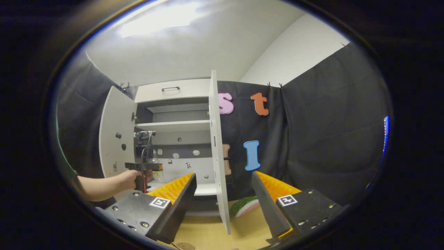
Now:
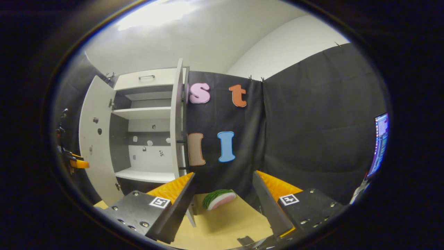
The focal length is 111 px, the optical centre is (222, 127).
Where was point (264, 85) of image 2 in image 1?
[282, 91]
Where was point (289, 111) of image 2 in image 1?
[310, 117]
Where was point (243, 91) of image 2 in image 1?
[264, 99]
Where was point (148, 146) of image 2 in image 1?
[174, 158]
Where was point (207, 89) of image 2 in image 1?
[230, 99]
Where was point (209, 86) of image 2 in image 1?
[232, 96]
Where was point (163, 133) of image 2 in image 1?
[189, 146]
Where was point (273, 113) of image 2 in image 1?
[295, 120]
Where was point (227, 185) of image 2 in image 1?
[252, 193]
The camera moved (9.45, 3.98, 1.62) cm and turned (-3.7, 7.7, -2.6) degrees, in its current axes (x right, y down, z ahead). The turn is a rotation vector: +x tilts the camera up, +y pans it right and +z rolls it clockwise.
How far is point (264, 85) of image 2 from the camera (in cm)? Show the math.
Match in image 1: (282, 91)
Lens distortion: too large to triangulate
Depth by eye ≈ 120.8 cm
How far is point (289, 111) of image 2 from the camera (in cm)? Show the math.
Match in image 1: (310, 117)
Lens distortion: too large to triangulate
Depth by eye ≈ 88.2 cm
